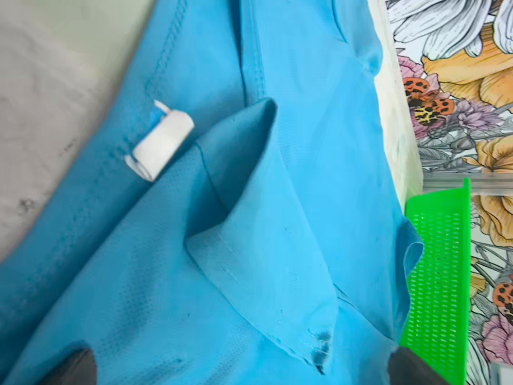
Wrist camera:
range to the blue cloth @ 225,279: 133 mm.
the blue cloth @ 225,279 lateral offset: 9 mm to the left.
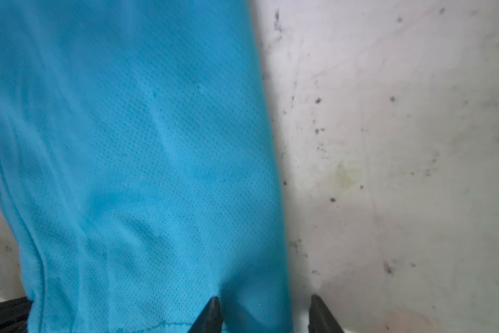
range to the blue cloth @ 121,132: 87 mm.
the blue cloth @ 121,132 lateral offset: 60 mm to the left.
